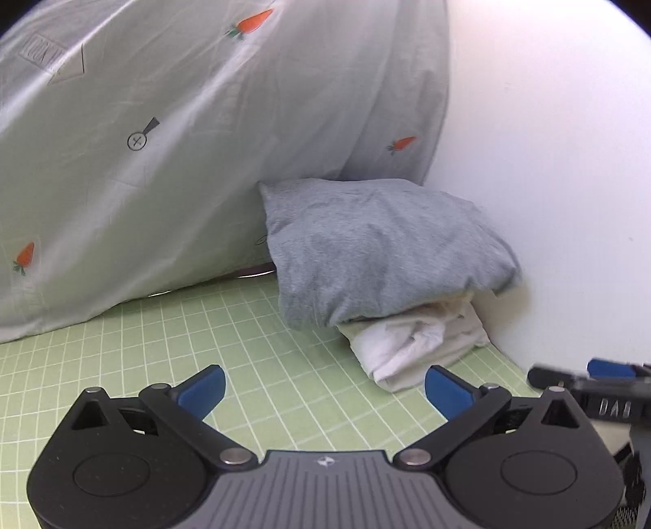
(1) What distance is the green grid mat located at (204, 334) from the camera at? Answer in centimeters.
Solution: 44.7 cm
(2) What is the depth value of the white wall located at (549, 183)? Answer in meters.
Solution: 0.350 m
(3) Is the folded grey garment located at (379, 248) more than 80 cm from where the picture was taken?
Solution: no
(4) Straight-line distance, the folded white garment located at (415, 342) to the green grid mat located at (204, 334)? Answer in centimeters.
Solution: 31.9 cm
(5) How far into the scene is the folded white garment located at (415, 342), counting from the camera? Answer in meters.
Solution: 0.387 m
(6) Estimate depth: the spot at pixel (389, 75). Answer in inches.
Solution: 16.2 in
